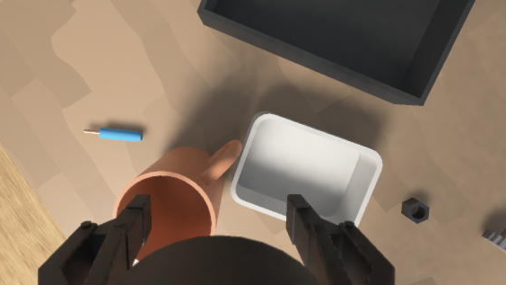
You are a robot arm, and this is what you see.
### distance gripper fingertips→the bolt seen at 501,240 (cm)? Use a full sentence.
The gap from the gripper tips to the bolt seen at 501,240 is around 26.8 centimeters.

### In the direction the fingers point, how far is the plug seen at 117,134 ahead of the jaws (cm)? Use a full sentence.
The forward offset of the plug seen at 117,134 from the gripper's fingertips along the gripper's axis is 10.8 centimeters.

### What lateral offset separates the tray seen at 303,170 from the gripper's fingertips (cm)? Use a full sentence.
The left/right gap between the gripper fingers and the tray seen at 303,170 measures 8.3 centimeters to the right.

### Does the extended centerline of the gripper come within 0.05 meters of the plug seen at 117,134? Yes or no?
no

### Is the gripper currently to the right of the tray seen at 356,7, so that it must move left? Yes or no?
no

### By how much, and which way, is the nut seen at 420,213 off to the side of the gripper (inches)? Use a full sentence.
For the fingers to line up with the nut seen at 420,213, the hand should shift 7.6 inches to the right.

